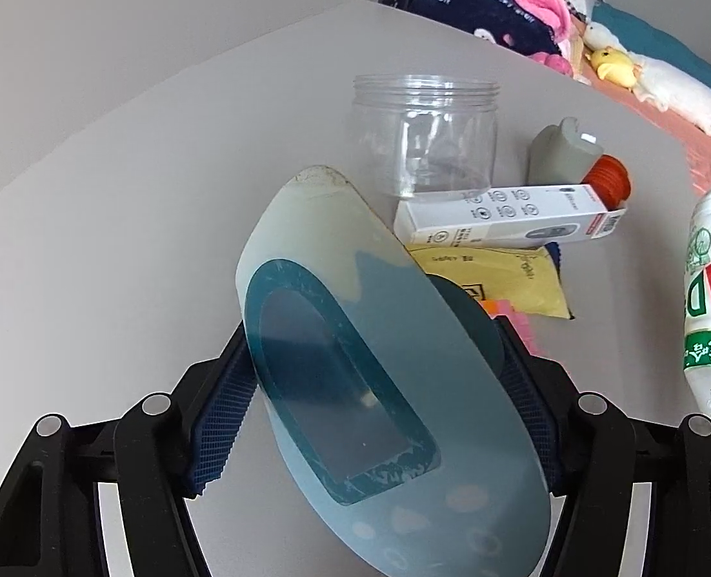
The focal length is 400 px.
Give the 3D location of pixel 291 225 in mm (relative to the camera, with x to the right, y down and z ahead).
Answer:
(-14, -14, 87)

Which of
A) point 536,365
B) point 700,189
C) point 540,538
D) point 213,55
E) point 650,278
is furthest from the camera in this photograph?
point 700,189

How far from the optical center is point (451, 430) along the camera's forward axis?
0.070 meters

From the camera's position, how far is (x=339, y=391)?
8.5cm

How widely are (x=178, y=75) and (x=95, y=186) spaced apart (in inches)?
5.90

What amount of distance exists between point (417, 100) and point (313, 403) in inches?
5.75

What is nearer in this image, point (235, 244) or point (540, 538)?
point (540, 538)

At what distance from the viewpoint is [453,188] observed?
0.201 metres

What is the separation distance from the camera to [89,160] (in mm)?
228

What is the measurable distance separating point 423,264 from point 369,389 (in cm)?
11.4

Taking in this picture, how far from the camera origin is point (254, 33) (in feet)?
1.143

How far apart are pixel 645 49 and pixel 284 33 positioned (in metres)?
1.743

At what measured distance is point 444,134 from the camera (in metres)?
0.179

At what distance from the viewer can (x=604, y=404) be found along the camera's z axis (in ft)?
0.231

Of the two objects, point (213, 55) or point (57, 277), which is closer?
point (57, 277)

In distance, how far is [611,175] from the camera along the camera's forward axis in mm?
229

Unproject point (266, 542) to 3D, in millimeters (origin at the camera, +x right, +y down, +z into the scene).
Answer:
(-36, 102, 132)

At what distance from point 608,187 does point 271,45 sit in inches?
13.45

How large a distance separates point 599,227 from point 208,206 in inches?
10.00

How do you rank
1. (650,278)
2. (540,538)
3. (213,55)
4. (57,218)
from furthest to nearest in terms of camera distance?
1. (213,55)
2. (650,278)
3. (57,218)
4. (540,538)

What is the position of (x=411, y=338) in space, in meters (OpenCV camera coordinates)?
(0.010, 0.010, 0.075)

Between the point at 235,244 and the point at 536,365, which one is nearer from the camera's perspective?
the point at 536,365

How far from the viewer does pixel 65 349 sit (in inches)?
6.28
